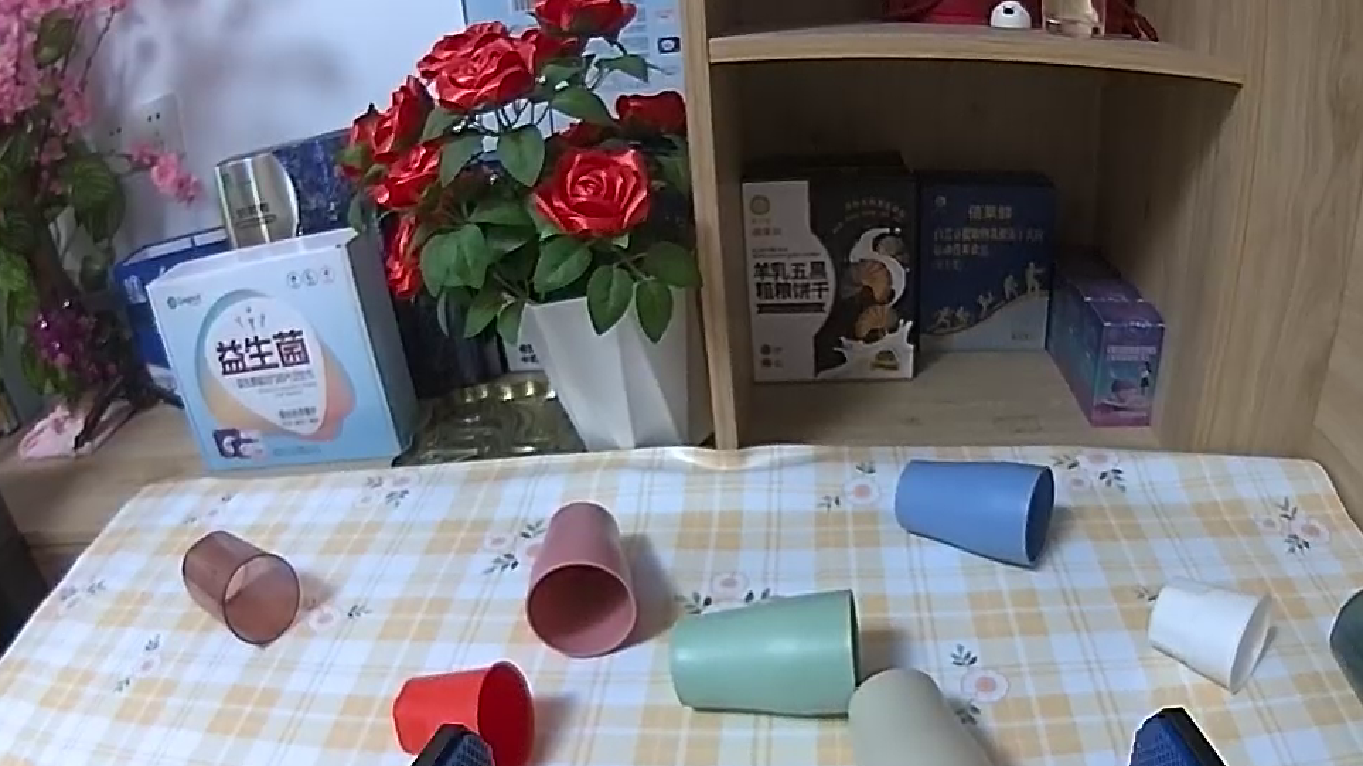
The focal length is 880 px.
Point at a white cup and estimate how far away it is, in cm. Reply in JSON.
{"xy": [1209, 627], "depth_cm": 49.2}
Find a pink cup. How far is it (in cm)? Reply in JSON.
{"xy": [564, 582], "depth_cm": 56.9}
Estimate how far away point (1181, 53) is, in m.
0.569
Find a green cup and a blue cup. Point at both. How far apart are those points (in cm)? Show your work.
Green cup: pixel (776, 653), depth: about 47.8 cm
Blue cup: pixel (997, 513), depth: about 59.3 cm
Offset in the image plane: about 16.6 cm
Depth offset = 59.3 - 47.8 = 11.5 cm
Straight-line distance = sqrt(offset in the image plane^2 + depth offset^2) = sqrt(16.6^2 + 11.5^2) = 20.2 cm
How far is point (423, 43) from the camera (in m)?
0.861
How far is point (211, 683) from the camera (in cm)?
52.9
